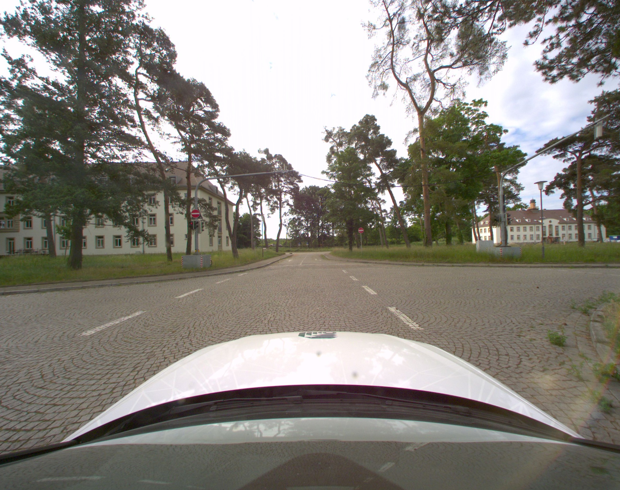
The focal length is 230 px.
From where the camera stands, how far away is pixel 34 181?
43.6 ft

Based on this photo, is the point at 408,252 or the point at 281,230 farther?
the point at 281,230

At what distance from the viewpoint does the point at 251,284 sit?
30.3 feet

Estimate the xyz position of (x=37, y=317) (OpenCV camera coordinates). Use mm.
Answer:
(-6466, 1714, 5423)

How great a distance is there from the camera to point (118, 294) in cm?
825

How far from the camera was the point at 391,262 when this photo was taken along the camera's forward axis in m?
19.7

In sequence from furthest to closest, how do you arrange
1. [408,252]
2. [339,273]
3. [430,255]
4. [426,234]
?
[426,234] > [408,252] > [430,255] > [339,273]

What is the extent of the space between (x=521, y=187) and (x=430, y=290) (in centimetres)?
5317

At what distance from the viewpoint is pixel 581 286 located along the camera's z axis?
24.6 feet

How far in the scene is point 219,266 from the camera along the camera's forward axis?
17.4m

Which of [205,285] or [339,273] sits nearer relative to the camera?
[205,285]

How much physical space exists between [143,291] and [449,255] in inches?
768

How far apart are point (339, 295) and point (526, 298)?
194 inches

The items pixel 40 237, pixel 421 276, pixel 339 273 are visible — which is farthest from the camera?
pixel 40 237

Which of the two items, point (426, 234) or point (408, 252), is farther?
point (426, 234)

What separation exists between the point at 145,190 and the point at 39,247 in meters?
41.9

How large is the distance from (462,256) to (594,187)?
1541 centimetres

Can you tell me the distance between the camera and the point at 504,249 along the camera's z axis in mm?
16201

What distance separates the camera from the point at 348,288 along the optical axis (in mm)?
8008

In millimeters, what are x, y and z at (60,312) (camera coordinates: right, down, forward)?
(-6410, 1719, 5857)

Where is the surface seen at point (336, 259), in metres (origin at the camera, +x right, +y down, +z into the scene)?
(2.51, 1.80, 26.19)

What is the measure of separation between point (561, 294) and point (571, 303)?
3.35 ft

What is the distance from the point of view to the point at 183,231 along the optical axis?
39279 mm
